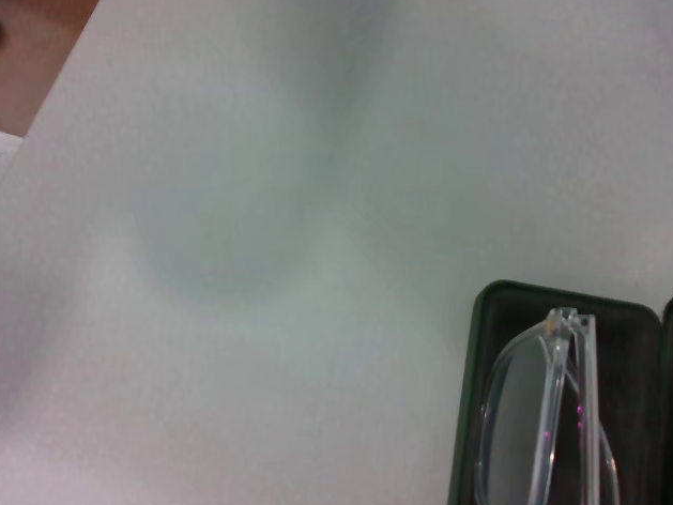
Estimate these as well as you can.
depth from camera for point (607, 437)
around 0.23 meters
How much distance separates the camera from point (292, 470)?
around 0.23 meters
Depth to point (428, 225), please.
around 0.26 meters
Estimate, in the real 3D scene, the distance from point (143, 93) to point (428, 225).
around 0.13 meters
